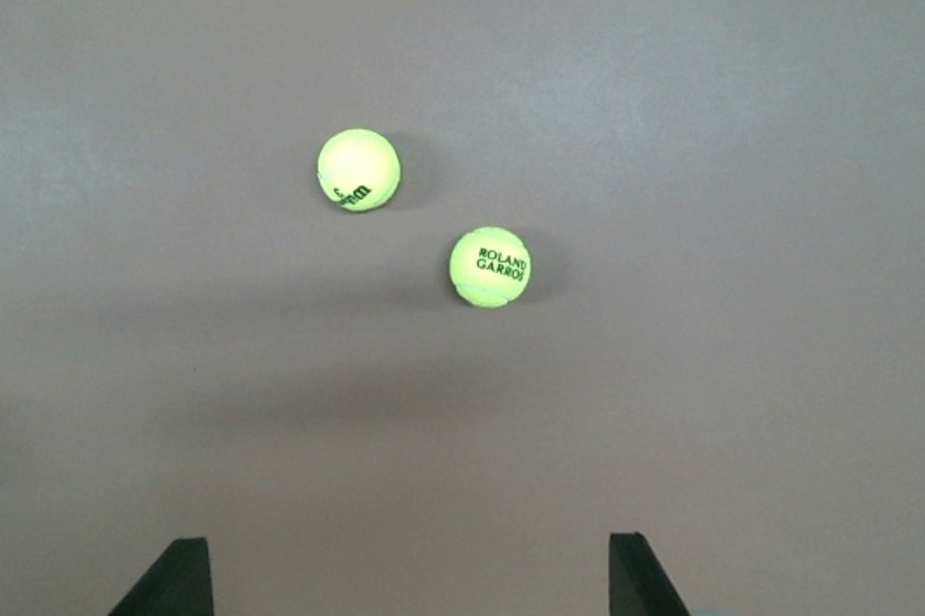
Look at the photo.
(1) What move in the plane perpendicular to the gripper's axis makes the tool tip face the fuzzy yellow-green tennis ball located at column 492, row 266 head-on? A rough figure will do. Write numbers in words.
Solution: Four centimetres right and four centimetres up
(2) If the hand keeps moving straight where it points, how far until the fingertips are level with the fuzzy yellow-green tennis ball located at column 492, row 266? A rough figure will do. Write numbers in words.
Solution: Thirty-nine centimetres
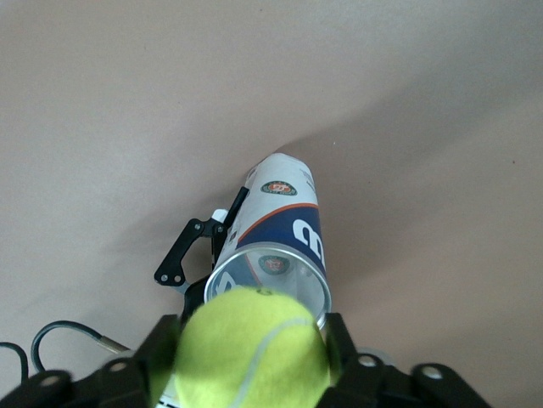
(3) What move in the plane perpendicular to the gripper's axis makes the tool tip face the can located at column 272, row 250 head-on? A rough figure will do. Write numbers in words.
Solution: One centimetre right and three centimetres up
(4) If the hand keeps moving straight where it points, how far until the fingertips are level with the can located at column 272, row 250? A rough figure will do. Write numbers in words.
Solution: Two centimetres
